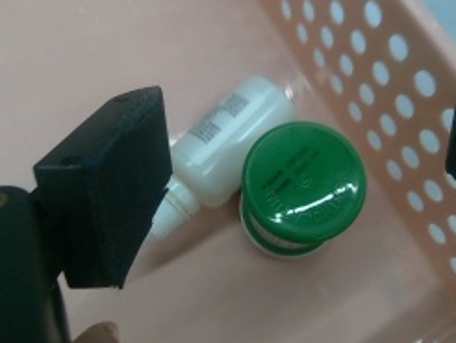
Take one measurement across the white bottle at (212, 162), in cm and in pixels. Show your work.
True span ~ 3.1 cm
Endpoints: (183, 133), (238, 189)
Span in the image = sqrt((238 - 183)**2 + (189 - 133)**2) = 78 px
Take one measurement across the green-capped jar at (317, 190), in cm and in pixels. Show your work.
True span ~ 3.9 cm
Endpoints: (241, 185), (365, 194)
Span in the image = sqrt((365 - 241)**2 + (194 - 185)**2) = 124 px
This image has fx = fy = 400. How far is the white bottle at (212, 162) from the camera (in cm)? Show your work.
Distance = focal length * true span / span in the image = 400 * 3.1 / 78 = 15.9 cm
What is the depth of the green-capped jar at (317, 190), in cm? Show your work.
Distance = focal length * true span / span in the image = 400 * 3.9 / 124 = 12.6 cm
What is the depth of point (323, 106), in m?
0.20
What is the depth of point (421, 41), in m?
0.12
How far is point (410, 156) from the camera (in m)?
0.15
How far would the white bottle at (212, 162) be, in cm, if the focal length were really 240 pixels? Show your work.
Distance = focal length * true span / span in the image = 240 * 3.1 / 78 = 9.5 cm
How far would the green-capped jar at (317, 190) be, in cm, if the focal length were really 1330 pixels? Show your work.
Distance = focal length * true span / span in the image = 1330 * 3.9 / 124 = 41.8 cm
